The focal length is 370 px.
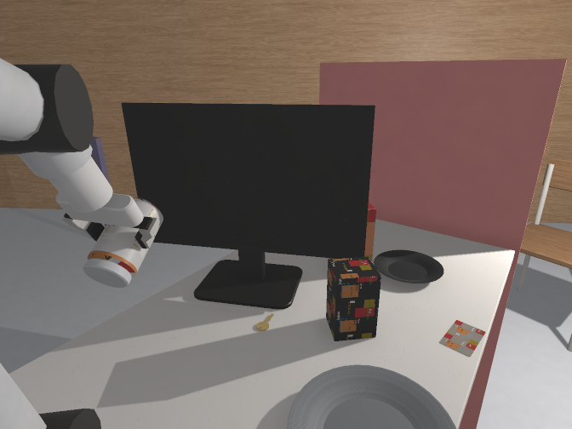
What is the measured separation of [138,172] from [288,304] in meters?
0.428

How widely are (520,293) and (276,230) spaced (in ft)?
7.109

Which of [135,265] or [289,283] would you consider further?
[289,283]

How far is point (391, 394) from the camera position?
546 mm

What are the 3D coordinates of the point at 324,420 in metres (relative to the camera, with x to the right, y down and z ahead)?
(0.054, 0.288, 0.513)

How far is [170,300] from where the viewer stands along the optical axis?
2.620 feet

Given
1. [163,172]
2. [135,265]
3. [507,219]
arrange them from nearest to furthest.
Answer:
[135,265] < [163,172] < [507,219]

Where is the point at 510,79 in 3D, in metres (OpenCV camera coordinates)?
(0.545, -0.328, 0.885)

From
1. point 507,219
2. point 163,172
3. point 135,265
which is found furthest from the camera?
point 507,219

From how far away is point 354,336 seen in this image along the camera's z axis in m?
0.668

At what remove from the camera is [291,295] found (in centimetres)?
78.7

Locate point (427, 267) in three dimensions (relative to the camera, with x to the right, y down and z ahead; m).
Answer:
(0.345, 0.130, 0.892)

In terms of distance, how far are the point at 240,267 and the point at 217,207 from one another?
0.155 meters

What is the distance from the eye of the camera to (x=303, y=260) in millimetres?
953

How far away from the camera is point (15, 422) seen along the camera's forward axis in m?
0.251

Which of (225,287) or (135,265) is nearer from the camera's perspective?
(135,265)

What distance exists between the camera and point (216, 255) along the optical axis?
9.246ft

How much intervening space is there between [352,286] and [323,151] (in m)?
0.256

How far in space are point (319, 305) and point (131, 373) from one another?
0.369m

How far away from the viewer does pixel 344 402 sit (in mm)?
541

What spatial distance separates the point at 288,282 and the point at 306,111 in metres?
0.380

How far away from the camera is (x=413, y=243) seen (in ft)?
3.392
